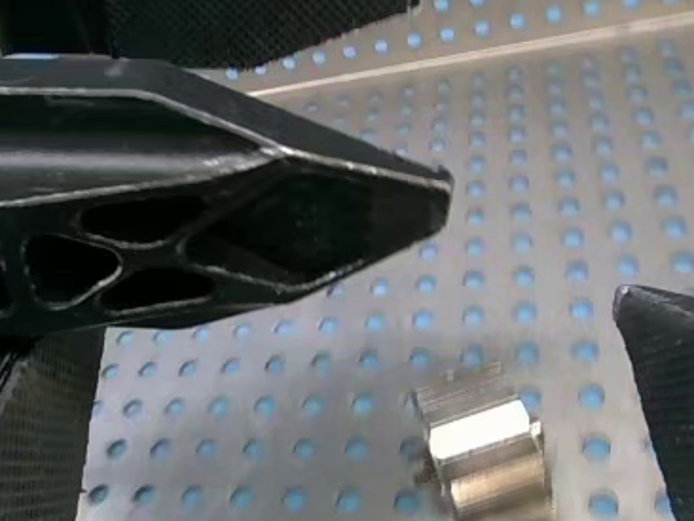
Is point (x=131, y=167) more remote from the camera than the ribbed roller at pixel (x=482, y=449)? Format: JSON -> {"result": false}
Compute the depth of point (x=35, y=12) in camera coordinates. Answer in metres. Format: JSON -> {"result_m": 0.126}
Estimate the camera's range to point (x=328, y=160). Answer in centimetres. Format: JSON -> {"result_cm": 7.1}
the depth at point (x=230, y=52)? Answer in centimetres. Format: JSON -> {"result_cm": 12.9}
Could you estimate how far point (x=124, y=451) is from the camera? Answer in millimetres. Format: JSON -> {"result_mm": 221}
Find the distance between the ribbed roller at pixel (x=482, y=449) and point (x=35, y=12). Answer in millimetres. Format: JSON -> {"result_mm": 122}
